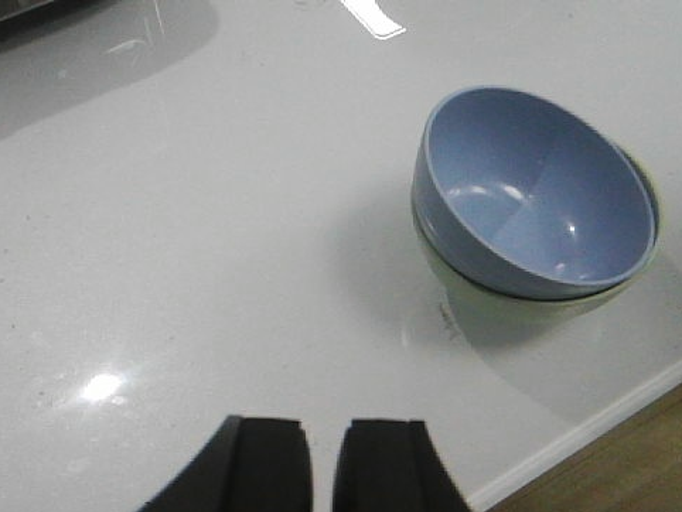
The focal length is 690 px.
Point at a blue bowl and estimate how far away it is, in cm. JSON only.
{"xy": [531, 204], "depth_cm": 42.2}
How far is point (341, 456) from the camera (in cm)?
10.8
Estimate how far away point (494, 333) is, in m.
0.402
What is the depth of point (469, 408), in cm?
37.8
